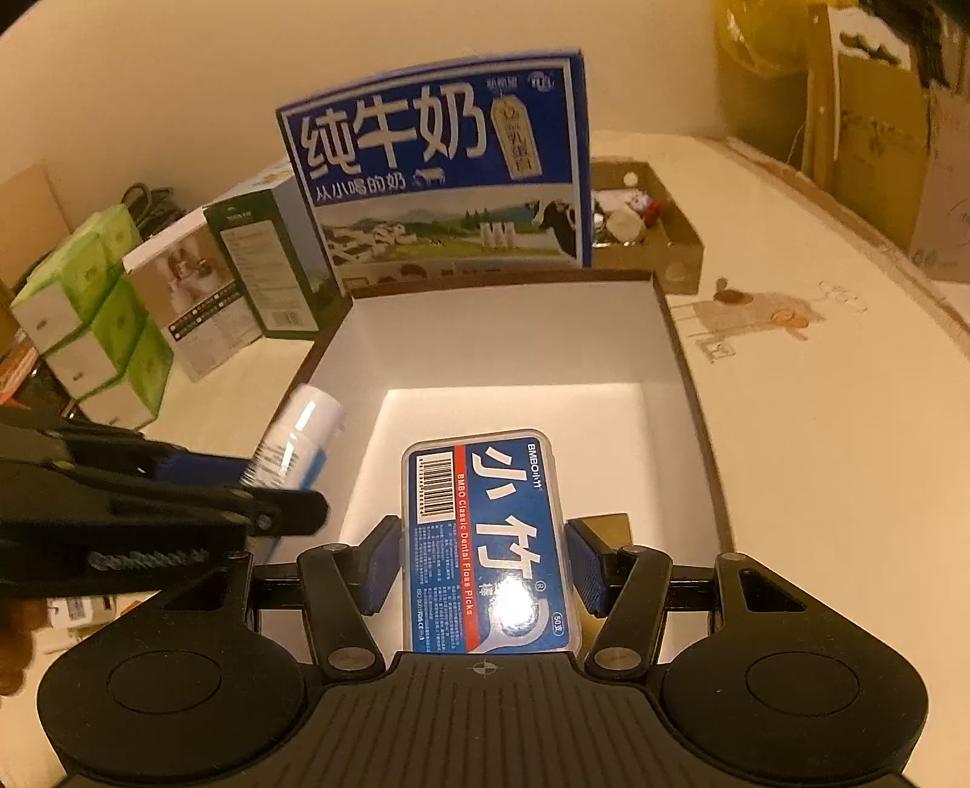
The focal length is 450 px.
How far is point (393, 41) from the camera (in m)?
0.754
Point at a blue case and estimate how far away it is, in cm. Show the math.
Location: (486, 562)
Endpoints: (403, 547), (560, 539)
Apparent span = sqrt((560 - 403)**2 + (547 - 539)**2) = 157 px
Actual span ~ 4.5 cm
Depth = focal length * actual span / apparent span = 450 * 4.5 / 157 = 12.9 cm
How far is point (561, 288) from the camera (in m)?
0.329
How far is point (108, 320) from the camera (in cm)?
40.1
